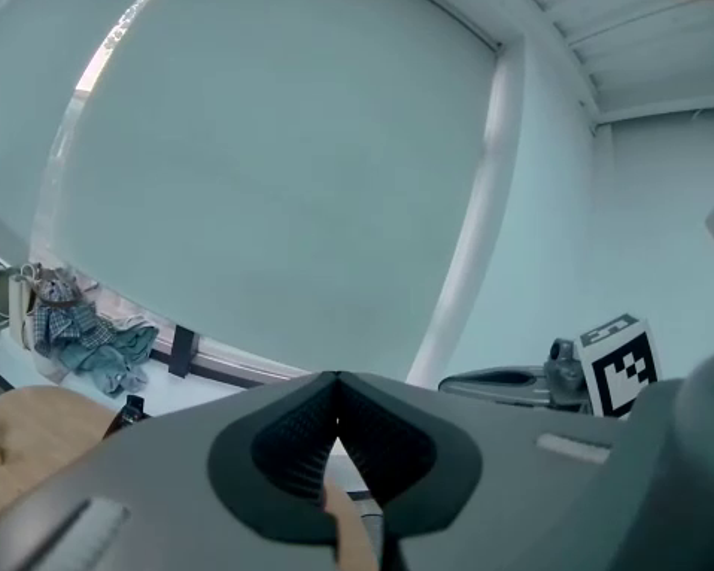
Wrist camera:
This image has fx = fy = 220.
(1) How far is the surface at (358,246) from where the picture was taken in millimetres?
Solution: 794 millimeters
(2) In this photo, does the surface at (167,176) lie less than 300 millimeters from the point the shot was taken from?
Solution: No
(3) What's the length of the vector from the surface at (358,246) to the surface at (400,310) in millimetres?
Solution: 304 millimeters
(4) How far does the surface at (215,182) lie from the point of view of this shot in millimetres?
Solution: 604 millimeters
